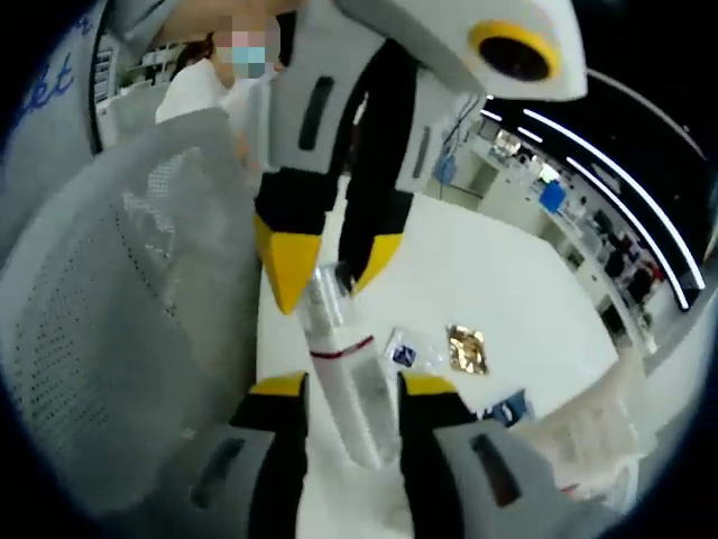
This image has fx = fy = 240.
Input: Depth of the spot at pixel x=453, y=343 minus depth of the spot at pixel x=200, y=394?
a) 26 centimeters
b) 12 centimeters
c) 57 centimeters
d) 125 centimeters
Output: b
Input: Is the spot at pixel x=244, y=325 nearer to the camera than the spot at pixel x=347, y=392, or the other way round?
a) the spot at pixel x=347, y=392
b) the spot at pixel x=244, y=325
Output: a
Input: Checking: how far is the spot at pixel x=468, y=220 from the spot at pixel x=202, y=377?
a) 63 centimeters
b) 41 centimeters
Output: a
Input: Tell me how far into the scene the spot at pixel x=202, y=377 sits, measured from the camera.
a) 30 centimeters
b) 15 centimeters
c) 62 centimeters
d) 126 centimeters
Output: b
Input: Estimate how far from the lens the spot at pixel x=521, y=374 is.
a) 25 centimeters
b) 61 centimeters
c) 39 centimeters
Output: a
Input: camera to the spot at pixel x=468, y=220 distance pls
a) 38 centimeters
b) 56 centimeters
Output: b
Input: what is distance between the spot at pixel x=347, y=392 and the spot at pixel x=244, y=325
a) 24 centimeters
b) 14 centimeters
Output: b
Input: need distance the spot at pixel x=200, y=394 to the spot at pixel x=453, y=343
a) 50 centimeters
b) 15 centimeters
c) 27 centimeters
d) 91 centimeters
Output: c
